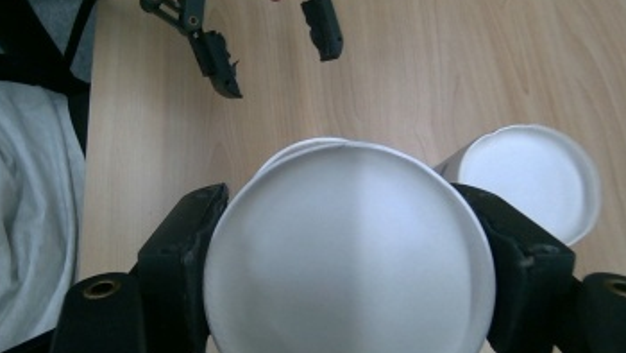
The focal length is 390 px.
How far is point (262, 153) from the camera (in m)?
0.35
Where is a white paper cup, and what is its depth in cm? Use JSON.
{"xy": [523, 162], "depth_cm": 15.4}
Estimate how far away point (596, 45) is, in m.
0.35
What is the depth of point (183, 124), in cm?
36.3
